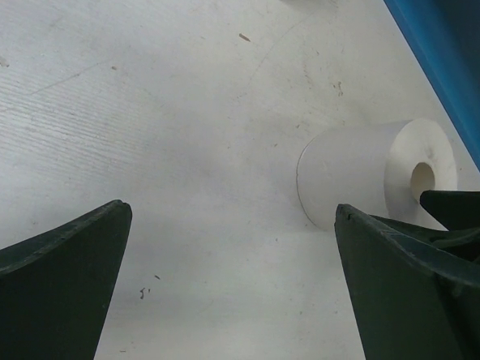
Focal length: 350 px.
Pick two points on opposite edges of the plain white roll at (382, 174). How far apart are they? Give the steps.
Real span ~ 14.7 cm
Edge pixels: (297, 175), (456, 174)
Span in pixels = sqrt((456 - 297)**2 + (175 - 174)**2) = 159 px
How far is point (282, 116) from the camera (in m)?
0.35
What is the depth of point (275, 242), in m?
0.34
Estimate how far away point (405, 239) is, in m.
0.10
